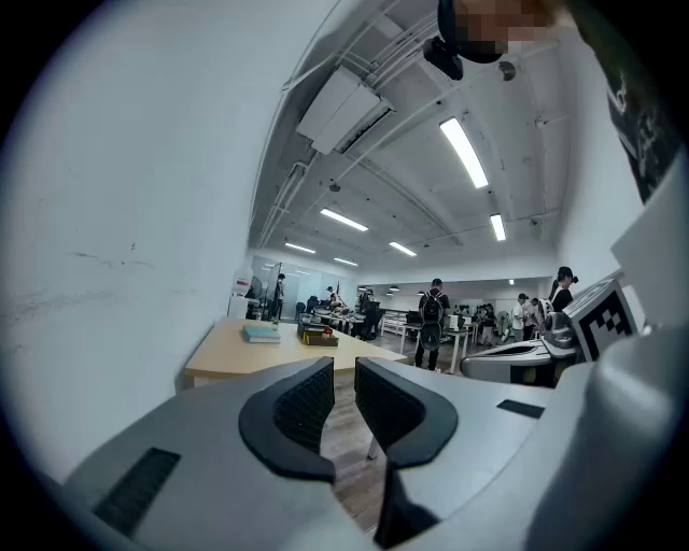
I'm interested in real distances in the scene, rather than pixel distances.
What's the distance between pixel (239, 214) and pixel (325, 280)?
4.74m
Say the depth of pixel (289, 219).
5.46m
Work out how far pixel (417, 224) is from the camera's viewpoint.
4.55m
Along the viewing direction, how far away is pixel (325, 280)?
5.98m
